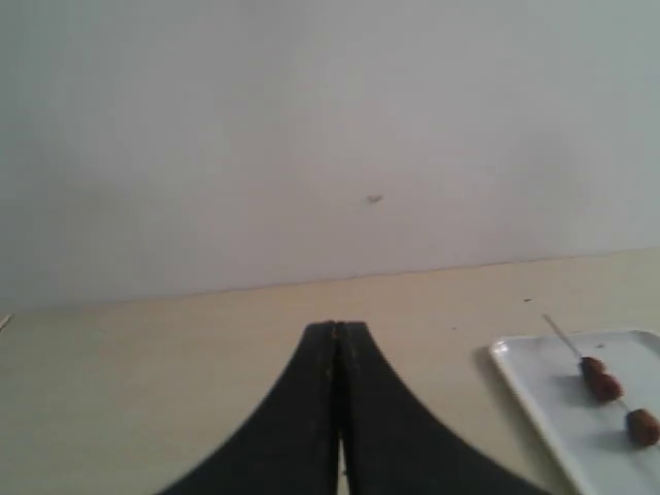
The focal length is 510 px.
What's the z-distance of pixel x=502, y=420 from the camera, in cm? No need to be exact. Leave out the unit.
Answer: 46
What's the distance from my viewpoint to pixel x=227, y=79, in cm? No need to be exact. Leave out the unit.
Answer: 61
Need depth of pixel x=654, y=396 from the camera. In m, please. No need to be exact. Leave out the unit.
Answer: 0.48
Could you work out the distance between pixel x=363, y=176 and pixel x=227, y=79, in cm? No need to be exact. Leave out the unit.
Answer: 21
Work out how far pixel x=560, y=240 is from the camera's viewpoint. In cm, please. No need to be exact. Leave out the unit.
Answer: 77
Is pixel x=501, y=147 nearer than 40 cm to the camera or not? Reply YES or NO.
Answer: NO
